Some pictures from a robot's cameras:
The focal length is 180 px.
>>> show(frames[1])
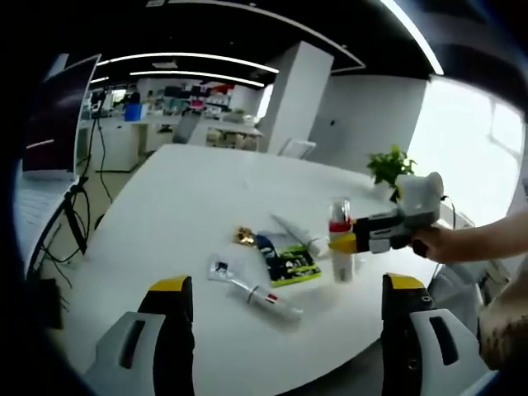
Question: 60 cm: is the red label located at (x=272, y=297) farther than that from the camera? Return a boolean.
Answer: False

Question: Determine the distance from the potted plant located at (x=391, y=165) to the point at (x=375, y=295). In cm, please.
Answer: Roughly 90.1 cm

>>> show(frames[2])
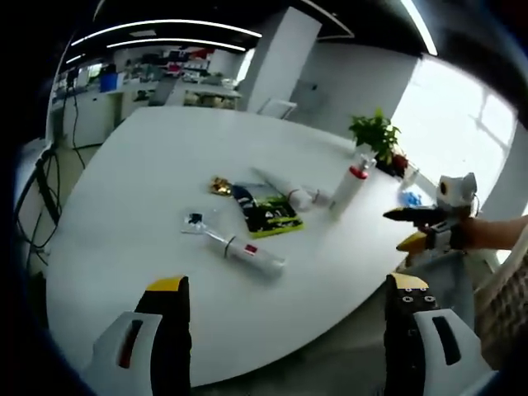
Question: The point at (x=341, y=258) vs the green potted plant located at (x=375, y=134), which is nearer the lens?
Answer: The point at (x=341, y=258)

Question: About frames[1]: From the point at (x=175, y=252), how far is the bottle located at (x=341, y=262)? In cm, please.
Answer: Roughly 30.9 cm

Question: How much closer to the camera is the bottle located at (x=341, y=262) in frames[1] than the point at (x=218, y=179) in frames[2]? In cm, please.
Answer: 8.7 cm

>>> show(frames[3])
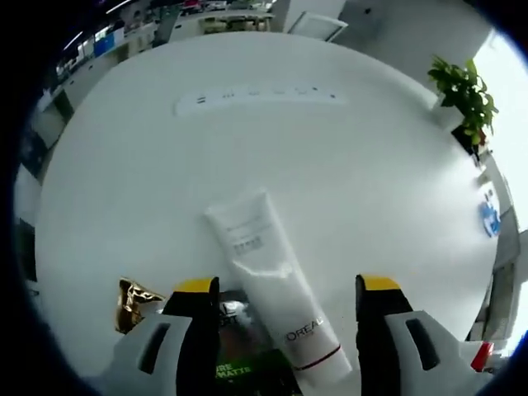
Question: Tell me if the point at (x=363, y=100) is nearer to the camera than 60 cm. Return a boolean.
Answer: True

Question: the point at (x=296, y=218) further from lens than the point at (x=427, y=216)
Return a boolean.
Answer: False

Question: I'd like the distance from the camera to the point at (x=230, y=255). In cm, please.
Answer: Roughly 13.9 cm

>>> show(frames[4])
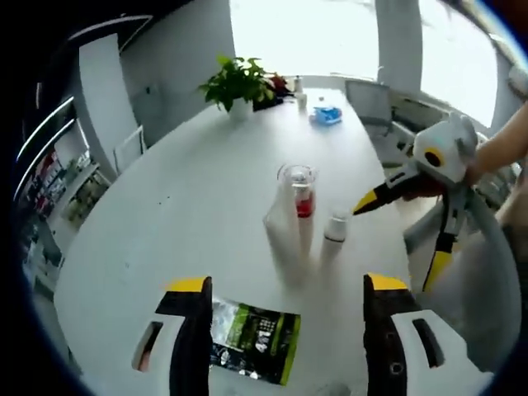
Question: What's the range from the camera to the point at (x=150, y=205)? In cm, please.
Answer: Roughly 41.5 cm

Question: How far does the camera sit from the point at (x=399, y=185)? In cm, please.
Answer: Roughly 20.6 cm

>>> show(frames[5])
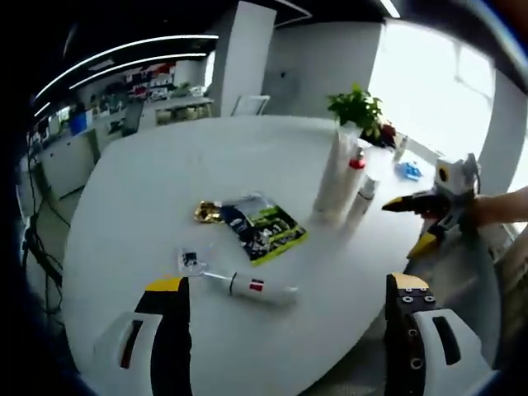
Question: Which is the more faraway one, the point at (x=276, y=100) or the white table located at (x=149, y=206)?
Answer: The point at (x=276, y=100)

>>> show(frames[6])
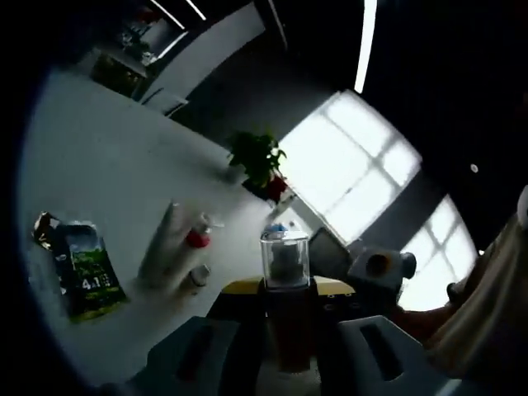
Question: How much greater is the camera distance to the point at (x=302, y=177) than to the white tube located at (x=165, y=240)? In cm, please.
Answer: Roughly 219.8 cm

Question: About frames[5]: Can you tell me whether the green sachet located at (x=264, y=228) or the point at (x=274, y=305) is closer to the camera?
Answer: The point at (x=274, y=305)

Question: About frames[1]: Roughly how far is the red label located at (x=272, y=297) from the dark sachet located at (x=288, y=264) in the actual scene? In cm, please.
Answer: Roughly 11.3 cm

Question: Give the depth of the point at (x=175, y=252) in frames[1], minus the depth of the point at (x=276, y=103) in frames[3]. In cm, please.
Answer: 5.5 cm

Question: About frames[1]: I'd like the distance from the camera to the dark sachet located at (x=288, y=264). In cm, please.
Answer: Roughly 34.6 cm

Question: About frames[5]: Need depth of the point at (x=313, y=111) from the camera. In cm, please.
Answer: Roughly 255.3 cm

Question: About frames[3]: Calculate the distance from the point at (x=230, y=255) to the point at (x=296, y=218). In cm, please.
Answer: Roughly 6.9 cm

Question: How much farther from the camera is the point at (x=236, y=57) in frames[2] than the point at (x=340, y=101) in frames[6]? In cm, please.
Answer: 199.4 cm

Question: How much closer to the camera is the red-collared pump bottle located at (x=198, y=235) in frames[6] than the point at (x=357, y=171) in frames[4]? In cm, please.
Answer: 20.9 cm

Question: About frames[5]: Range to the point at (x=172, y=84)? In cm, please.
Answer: Roughly 359.6 cm

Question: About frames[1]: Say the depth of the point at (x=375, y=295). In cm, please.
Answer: Roughly 31.1 cm

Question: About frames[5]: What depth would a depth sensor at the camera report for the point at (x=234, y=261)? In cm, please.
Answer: Roughly 24.3 cm

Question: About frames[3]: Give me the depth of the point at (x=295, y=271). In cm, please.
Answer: Roughly 13.7 cm

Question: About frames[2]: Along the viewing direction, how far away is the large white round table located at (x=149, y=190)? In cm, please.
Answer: Roughly 26.7 cm

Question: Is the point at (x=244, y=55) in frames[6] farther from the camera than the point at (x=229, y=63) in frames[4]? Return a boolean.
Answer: True

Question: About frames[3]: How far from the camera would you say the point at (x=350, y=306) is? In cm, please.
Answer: Roughly 13.7 cm

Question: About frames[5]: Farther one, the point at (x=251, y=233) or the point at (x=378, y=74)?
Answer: The point at (x=378, y=74)

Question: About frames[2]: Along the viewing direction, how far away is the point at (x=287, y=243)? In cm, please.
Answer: Roughly 29.5 cm

